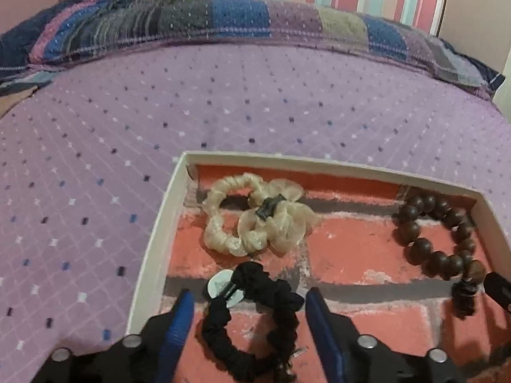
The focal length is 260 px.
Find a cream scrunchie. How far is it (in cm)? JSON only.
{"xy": [292, 220], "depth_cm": 17.7}
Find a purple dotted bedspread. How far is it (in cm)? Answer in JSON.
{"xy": [30, 251], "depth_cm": 17.3}
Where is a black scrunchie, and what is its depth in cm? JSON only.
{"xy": [276, 294], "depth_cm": 15.0}
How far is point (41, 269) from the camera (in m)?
0.164
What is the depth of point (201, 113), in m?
0.313
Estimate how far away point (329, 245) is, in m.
0.191
